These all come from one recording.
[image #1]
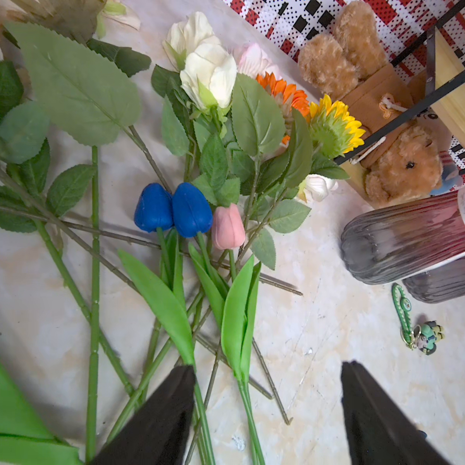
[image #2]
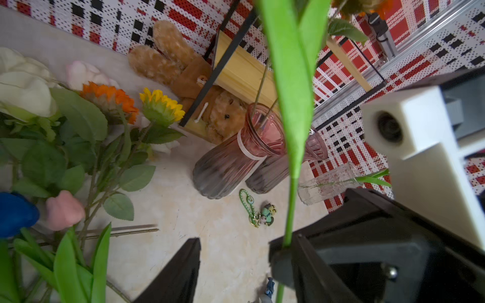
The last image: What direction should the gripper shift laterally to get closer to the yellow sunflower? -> left
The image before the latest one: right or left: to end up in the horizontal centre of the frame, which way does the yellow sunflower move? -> left
